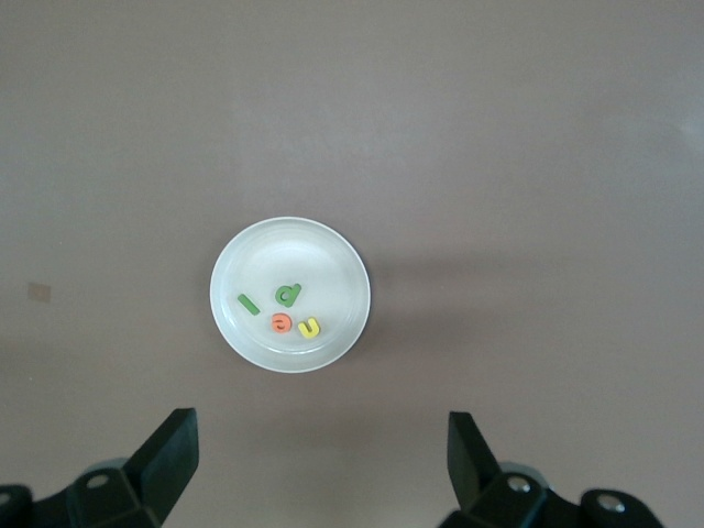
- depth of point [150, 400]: 57.7 cm
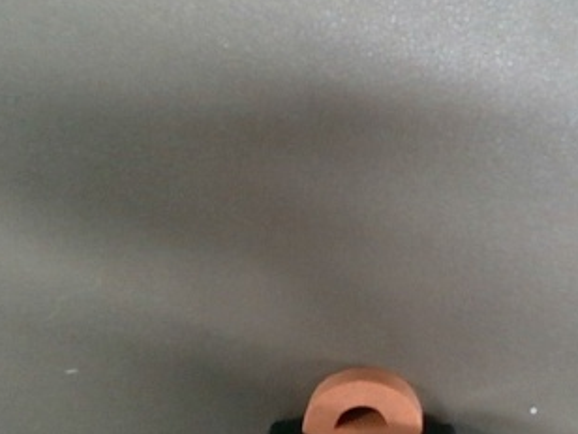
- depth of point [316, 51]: 14.7 cm
